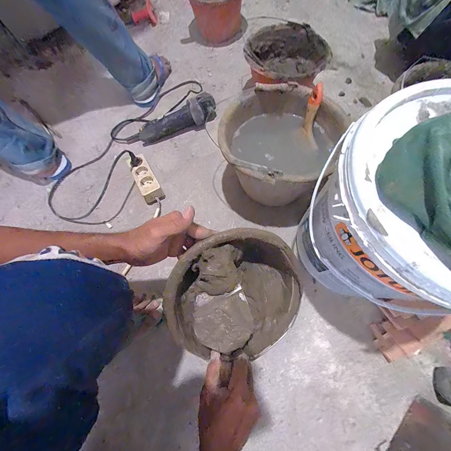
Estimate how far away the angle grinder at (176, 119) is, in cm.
70.9
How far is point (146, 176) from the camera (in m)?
0.625
